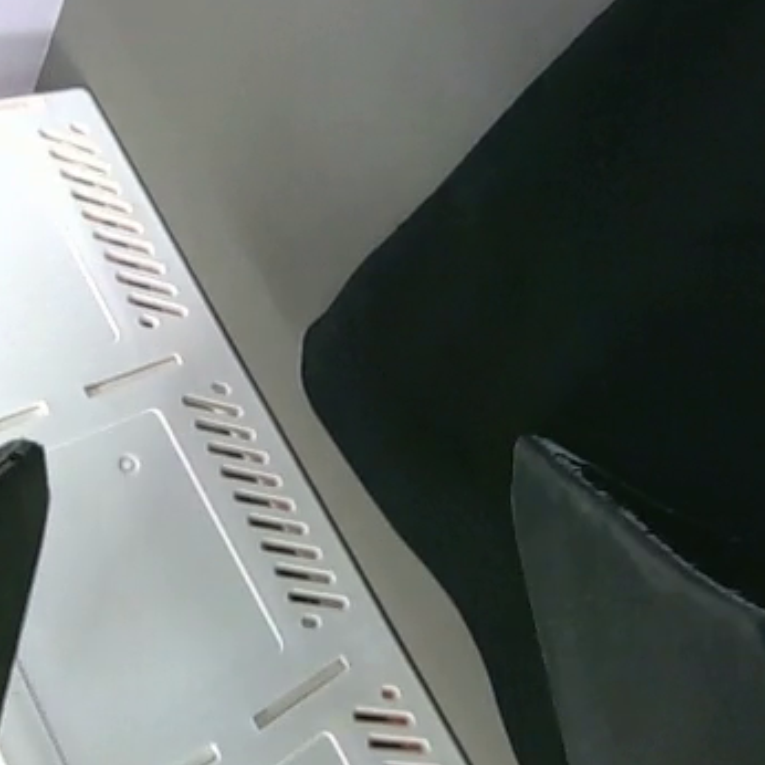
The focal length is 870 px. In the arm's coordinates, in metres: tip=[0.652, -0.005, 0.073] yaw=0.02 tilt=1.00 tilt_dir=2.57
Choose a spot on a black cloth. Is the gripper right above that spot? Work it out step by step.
Black cloth: at (688, 273)
Spot straight below the gripper: (411, 405)
Gap right in the image ≈ 0.049 m
Gap up in the image ≈ 0.039 m
Image right, in the arm's axes = (cos(yaw), sin(yaw)) = (cos(0.02), sin(0.02)) = (1.000, 0.020)
Image up, in the arm's axes = (-sin(yaw), cos(yaw)) = (-0.020, 1.000)
Move = gap right * image right + gap up * image up = 0.049 * (1.000, 0.020) + 0.039 * (-0.020, 1.000) = (0.048, 0.040) m
New position = tip + move = (0.652, -0.005) + (0.048, 0.040) = (0.700, 0.035) m
Length of the move = sqrt(0.048^2 + 0.040^2) = 0.062 m
Lined up (within 0.02 m)? 0.062 >= 0.02, so no
